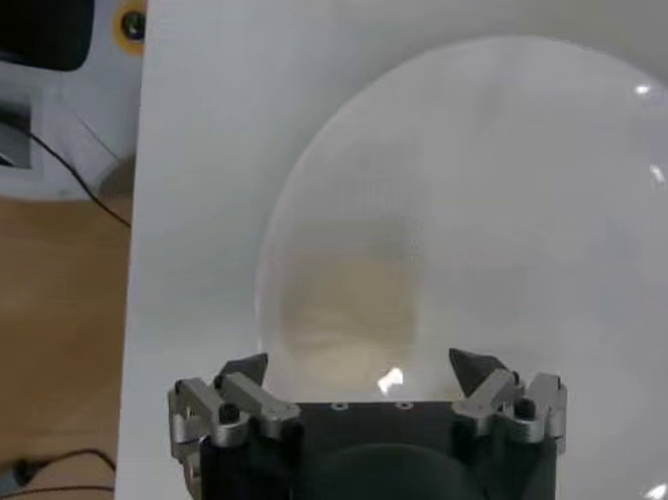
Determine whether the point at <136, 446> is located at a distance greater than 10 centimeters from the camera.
yes
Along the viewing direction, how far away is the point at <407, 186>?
Roughly 27.6 centimeters from the viewpoint.
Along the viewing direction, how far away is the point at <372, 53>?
27.9 centimeters from the camera.
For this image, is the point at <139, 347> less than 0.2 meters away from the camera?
no
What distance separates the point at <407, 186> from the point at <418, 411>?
It comes to 15.3 centimeters.
